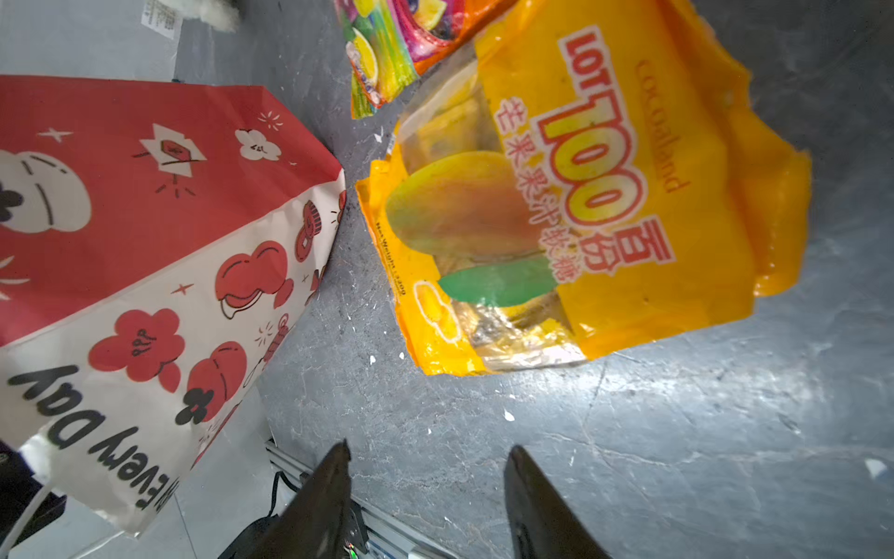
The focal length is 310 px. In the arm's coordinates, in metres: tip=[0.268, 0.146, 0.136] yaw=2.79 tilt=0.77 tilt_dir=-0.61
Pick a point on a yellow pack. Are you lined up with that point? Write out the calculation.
Yellow pack: at (585, 199)
Going straight down, the gripper lands at: (531, 360)
Gap right in the picture ≈ 0.014 m
Gap up in the picture ≈ 0.069 m
Picture right, in the arm's axes = (cos(yaw), sin(yaw)) = (cos(2.79), sin(2.79)) = (-0.939, 0.344)
Picture up, in the arm's axes = (-sin(yaw), cos(yaw)) = (-0.344, -0.939)
Move = gap right × picture right + gap up × picture up = 0.014 × (-0.939, 0.344) + 0.069 × (-0.344, -0.939) = (-0.037, -0.060) m
Target = tip + move = (0.268, 0.146) + (-0.037, -0.060) = (0.231, 0.086) m
Length of the move = √((-0.037)² + (-0.060)²) = 0.070 m
Lined up (within 0.02 m)? 0.070 ≥ 0.02, so no
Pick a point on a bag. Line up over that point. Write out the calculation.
Bag: at (172, 193)
Going straight down, the gripper lands at: (531, 360)
Gap right in the picture ≈ -0.189 m
Gap up in the picture ≈ 0.069 m
Picture right, in the arm's axes = (cos(yaw), sin(yaw)) = (cos(2.79), sin(2.79)) = (-0.939, 0.344)
Picture up, in the arm's axes = (-sin(yaw), cos(yaw)) = (-0.344, -0.939)
Move = gap right × picture right + gap up × picture up = -0.189 × (-0.939, 0.344) + 0.069 × (-0.344, -0.939) = (0.154, -0.130) m
Target = tip + move = (0.268, 0.146) + (0.154, -0.130) = (0.422, 0.016) m
Length of the move = √(0.154² + (-0.130)²) = 0.202 m
Already lined up (within 0.02 m)? 0.202 ≥ 0.02, so no
